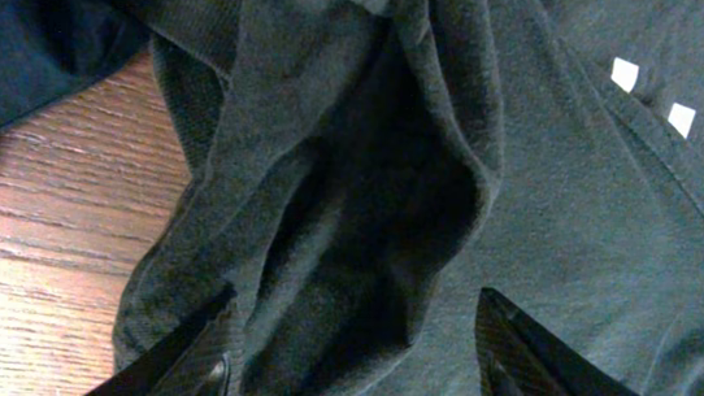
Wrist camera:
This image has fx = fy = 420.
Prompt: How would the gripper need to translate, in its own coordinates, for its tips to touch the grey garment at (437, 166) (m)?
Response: right: 0.023, up: 0.015 and forward: 0.044

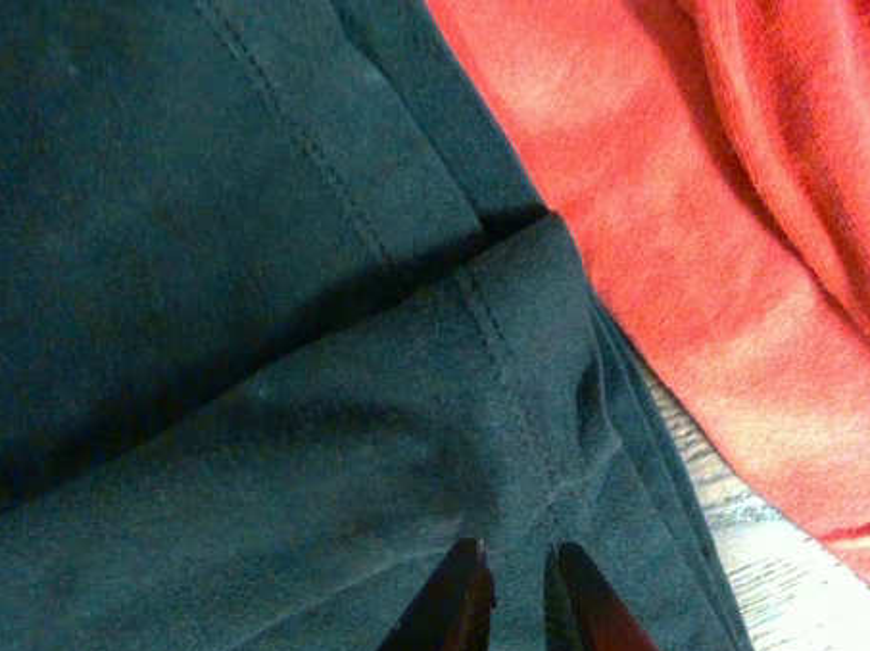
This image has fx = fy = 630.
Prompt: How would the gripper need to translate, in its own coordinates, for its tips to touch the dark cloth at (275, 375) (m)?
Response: left: 0.046, up: 0.016 and forward: 0.035

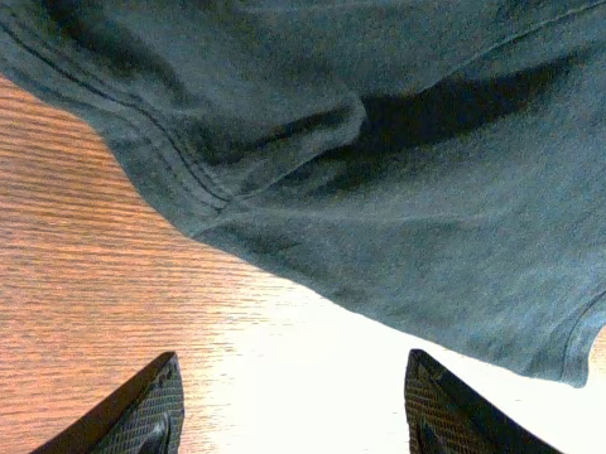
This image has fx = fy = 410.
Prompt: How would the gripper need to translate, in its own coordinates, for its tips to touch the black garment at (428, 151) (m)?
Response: right: 0.046, up: 0.034 and forward: 0.067

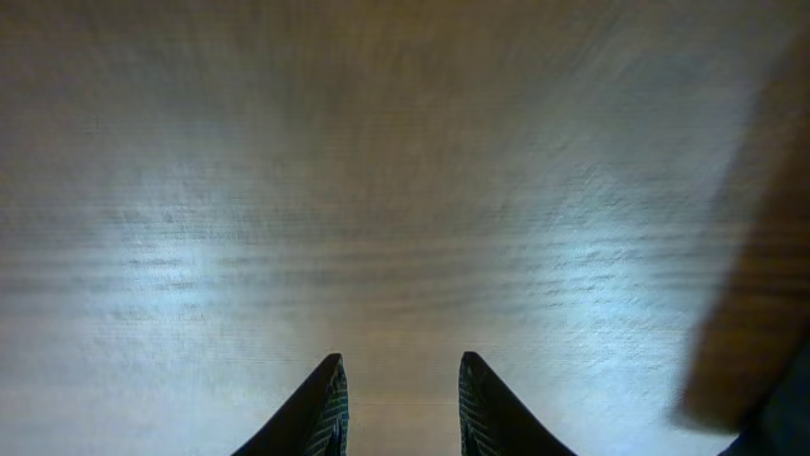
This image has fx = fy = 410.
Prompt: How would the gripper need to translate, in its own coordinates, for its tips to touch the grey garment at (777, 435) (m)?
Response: right: 0.165, down: 0.089 and forward: 0.051

